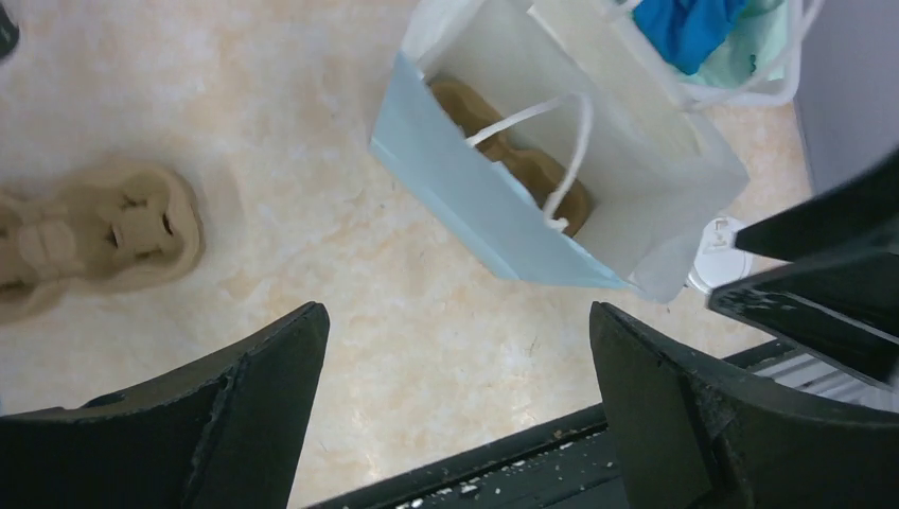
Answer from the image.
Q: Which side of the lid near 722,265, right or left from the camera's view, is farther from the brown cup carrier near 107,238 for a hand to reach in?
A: right
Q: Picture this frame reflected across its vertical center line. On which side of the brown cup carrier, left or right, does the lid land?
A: left
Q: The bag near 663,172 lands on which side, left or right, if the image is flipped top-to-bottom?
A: right
